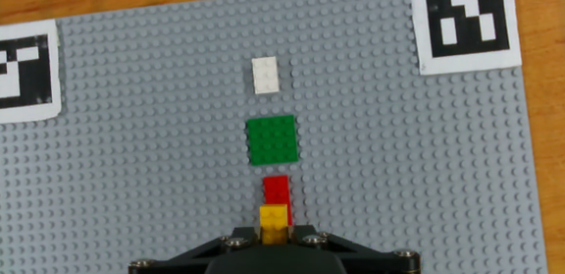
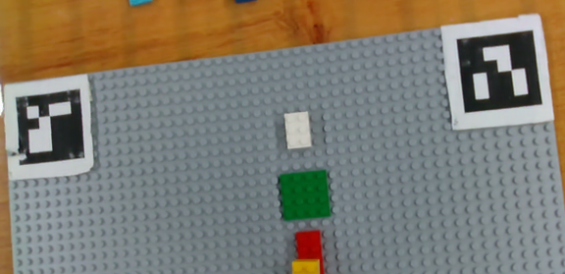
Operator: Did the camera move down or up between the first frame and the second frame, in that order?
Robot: up
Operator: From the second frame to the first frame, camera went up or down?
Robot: down
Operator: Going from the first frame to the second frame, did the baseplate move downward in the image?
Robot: yes
